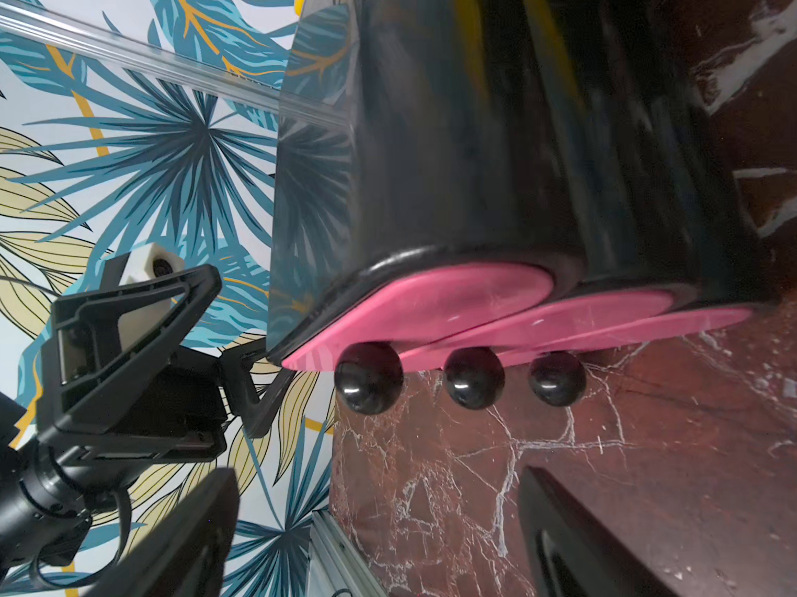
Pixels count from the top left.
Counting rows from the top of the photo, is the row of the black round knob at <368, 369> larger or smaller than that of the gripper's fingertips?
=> Smaller.
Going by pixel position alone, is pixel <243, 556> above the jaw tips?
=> No.
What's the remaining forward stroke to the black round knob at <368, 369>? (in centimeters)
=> ~5.0cm.
